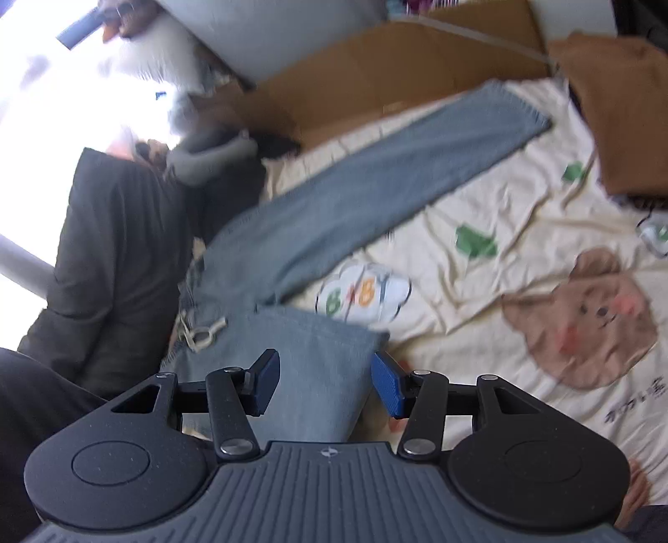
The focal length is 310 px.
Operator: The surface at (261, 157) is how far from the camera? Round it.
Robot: It's roughly 80 cm from the lens.
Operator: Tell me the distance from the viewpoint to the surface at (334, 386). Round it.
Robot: About 41 cm from the camera.
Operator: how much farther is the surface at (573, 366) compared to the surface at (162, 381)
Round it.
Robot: Roughly 19 cm.
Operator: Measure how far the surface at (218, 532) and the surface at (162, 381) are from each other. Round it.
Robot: About 6 cm, straight-line.
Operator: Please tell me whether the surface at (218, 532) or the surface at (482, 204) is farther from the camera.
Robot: The surface at (482, 204), it's more distant.
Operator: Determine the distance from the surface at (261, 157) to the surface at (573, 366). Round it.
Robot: About 84 cm apart.
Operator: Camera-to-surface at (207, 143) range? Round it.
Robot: That's 80 cm.
